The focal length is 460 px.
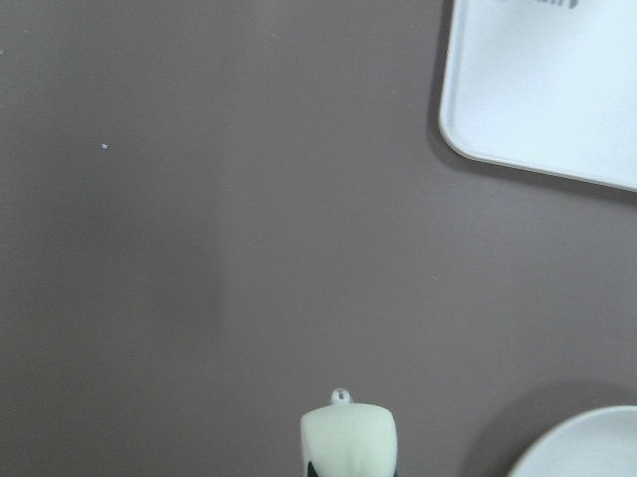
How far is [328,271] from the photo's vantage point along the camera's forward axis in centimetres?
33.8

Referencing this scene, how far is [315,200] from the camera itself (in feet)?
1.146

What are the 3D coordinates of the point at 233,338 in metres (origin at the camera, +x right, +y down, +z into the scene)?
(-0.059, 0.067, 0.321)

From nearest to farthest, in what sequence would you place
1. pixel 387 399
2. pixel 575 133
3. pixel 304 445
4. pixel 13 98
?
1. pixel 304 445
2. pixel 387 399
3. pixel 13 98
4. pixel 575 133

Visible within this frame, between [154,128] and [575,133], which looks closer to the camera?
[154,128]

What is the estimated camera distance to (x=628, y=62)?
15.93 inches

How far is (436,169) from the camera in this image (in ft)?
1.195

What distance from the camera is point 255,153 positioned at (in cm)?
35.3

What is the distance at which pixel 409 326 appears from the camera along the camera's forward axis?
33.5 centimetres

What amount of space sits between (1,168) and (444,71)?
348mm

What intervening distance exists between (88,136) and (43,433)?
0.682 ft

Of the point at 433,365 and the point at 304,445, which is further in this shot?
the point at 433,365

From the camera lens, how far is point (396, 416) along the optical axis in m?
0.320

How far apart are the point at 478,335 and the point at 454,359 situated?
0.084ft

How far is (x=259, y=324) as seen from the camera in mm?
325

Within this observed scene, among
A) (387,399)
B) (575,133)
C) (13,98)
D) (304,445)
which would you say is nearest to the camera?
(304,445)

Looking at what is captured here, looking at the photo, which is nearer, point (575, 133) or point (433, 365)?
point (433, 365)

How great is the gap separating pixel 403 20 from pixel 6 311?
37.7cm

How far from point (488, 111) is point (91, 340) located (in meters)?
0.346

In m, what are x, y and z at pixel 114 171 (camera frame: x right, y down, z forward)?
(-0.150, -0.051, 0.340)

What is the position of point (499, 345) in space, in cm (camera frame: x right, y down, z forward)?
(13.1, 7.6, 33.8)

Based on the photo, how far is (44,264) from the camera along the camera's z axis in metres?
0.321
